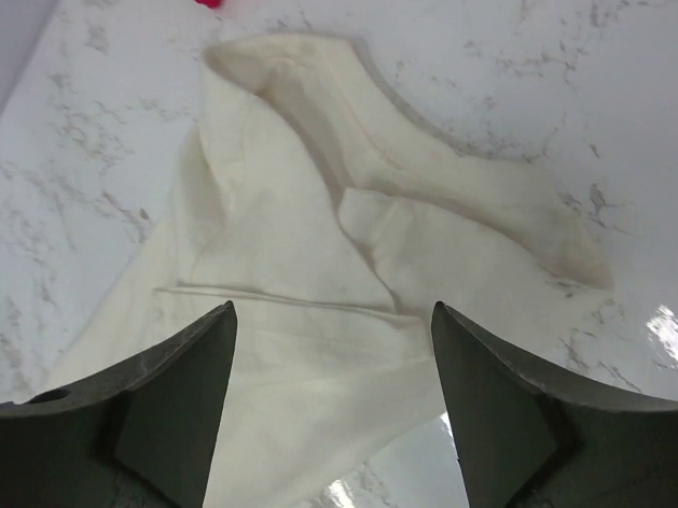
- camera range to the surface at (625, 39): 18.2 cm
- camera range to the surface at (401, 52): 23.9 cm
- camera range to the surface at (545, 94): 19.7 cm
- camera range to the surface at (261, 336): 28.0 cm
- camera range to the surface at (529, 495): 7.5 cm
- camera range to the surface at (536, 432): 7.2 cm
